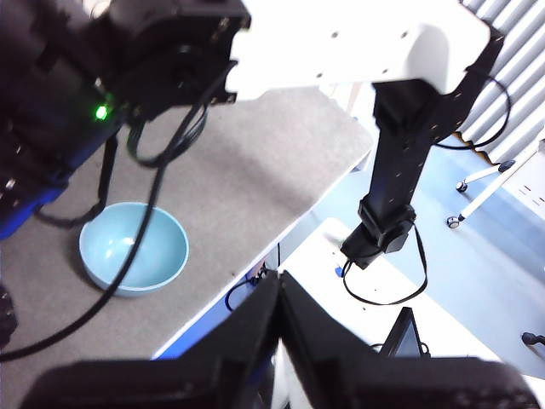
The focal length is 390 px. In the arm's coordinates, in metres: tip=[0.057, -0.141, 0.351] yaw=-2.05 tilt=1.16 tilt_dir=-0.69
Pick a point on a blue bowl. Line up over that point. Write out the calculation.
Blue bowl: pixel (106, 238)
Going straight down, the gripper lands: below the image
Gap right in the image ≈ -0.083 m
Gap up in the image ≈ 0.235 m
Image right, in the arm's axes = (cos(yaw), sin(yaw)) = (cos(-2.05), sin(-2.05)) = (-0.461, -0.887)
Image up, in the arm's axes = (-sin(yaw), cos(yaw)) = (0.887, -0.461)
Move = gap right × image right + gap up × image up = -0.083 × (-0.461, -0.887) + 0.235 × (0.887, -0.461) = (0.247, -0.035) m
New position = tip + move = (0.057, -0.141) + (0.247, -0.035) = (0.304, -0.176) m
Length of the move = √(0.247² + (-0.035)²) = 0.249 m
Lined up before moving (within 0.02 m)? 0.249 ≥ 0.02, so no
